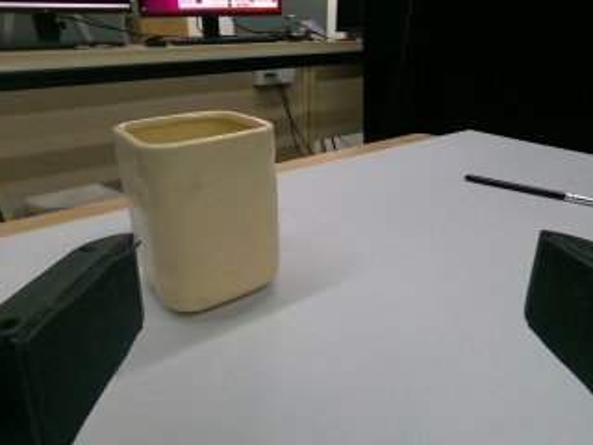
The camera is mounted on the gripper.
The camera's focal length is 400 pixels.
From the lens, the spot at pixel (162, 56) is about 127.1 centimeters away.
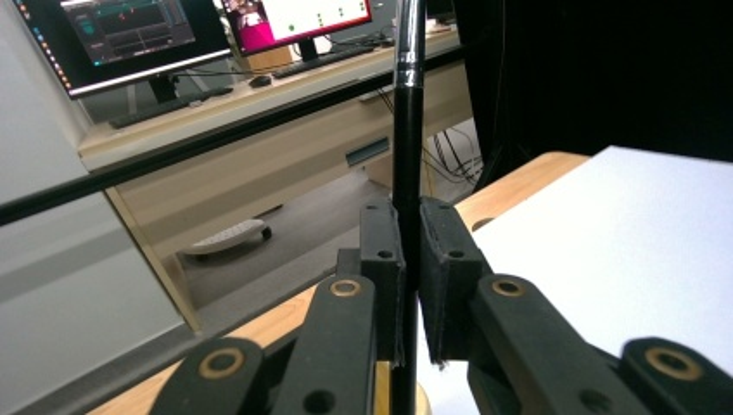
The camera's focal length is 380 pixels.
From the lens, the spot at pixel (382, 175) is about 210.8 centimeters away.
